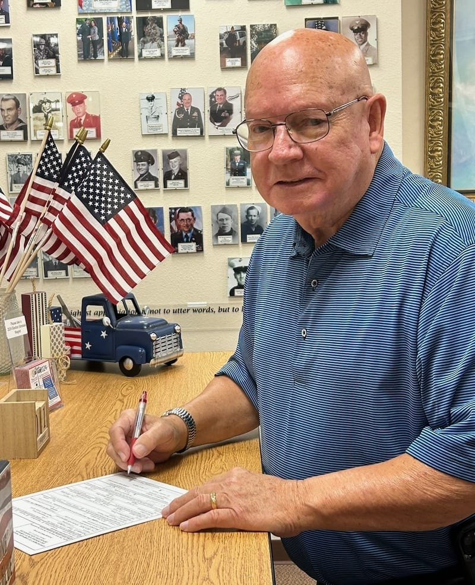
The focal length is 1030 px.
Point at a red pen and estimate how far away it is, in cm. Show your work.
Pixel: (137, 428)
Opposite edges: (127, 474), (145, 390)
Apparent span = √((145 − 127)² + (474 − 390)²) = 86 px
Real span ≈ 12.2 cm
Depth = focal length × real span ÷ apparent span = 1030 × 12.2 ÷ 86 = 146.1 cm
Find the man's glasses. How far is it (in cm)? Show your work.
Pixel: (293, 125)
Opposite edges: (237, 140), (368, 98)
Apparent span = √((368 − 237)² + (140 − 98)²) = 138 px
Real span ≈ 19.0 cm
Depth = focal length × real span ÷ apparent span = 1030 × 19.0 ÷ 138 = 141.8 cm
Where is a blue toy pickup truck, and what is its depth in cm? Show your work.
Pixel: (122, 334)
Opposite edges: (66, 325), (182, 346)
Apparent span = √((182 − 66)² + (346 − 325)²) = 118 px
Real span ≈ 25.0 cm
Depth = focal length × real span ÷ apparent span = 1030 × 25.0 ÷ 118 = 218.2 cm
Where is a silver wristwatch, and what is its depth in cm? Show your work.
Pixel: (187, 422)
Opposite edges: (177, 408), (192, 445)
Apparent span = √((192 − 177)² + (445 − 408)²) = 40 px
Real span ≈ 6.0 cm
Depth = focal length × real span ÷ apparent span = 1030 × 6.0 ÷ 40 = 154.5 cm
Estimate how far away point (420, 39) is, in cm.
253.9
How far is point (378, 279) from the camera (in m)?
1.38
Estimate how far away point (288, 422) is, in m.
1.47
